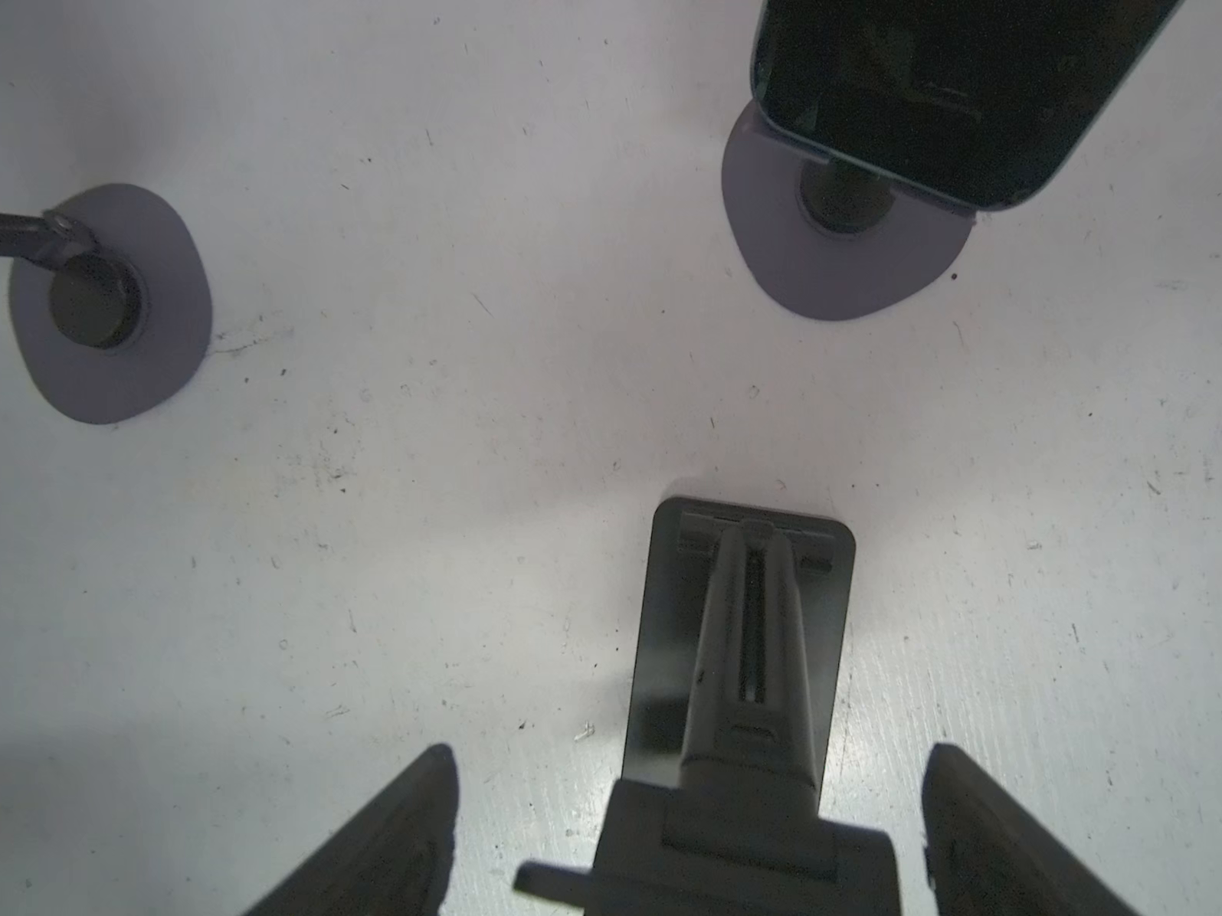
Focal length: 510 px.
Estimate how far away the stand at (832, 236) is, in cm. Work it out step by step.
True size ~ 7.8 cm
Opposite edges: (721, 181), (928, 284)
Apparent size = sqrt((928 - 721)**2 + (284 - 181)**2) = 231 px
Distance from the camera = focal length * true size / apparent size = 510 * 7.8 / 231 = 17.2 cm
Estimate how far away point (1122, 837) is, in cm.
17.5
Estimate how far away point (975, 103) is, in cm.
10.5
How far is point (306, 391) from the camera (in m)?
0.196
